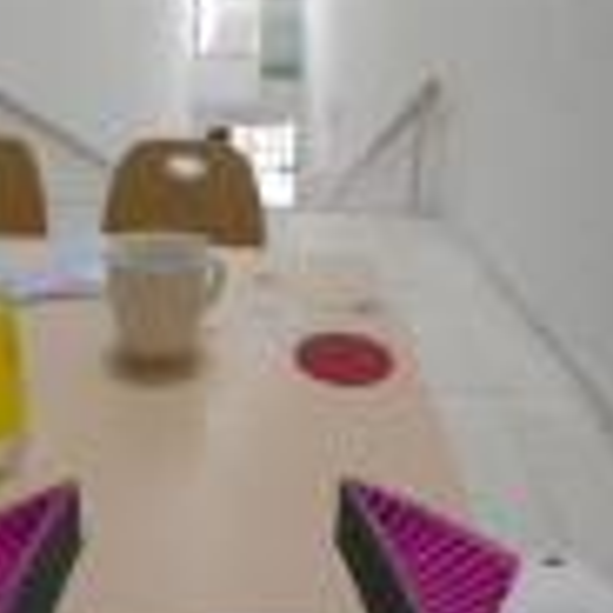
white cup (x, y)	x=163, y=303
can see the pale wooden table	YES
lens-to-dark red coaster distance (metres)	0.512
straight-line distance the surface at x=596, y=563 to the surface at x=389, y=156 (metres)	4.035
